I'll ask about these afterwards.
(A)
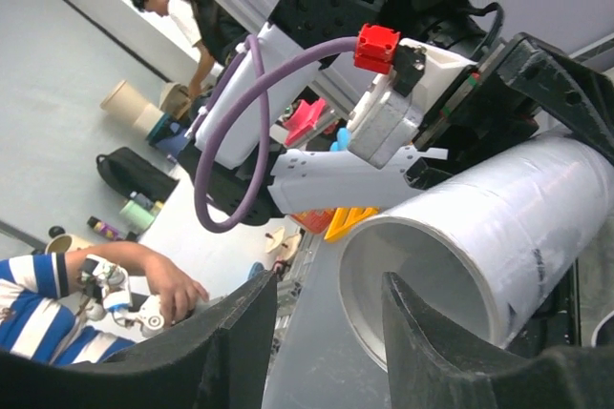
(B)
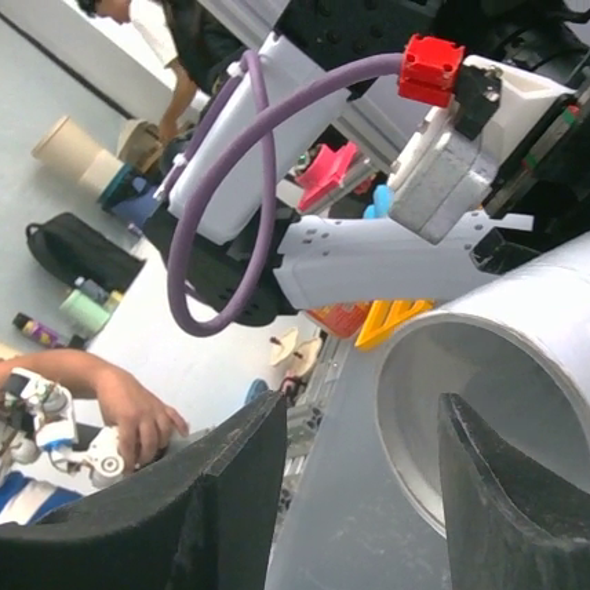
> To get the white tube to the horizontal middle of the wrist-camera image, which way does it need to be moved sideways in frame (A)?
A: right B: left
B
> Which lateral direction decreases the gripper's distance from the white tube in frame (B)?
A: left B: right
B
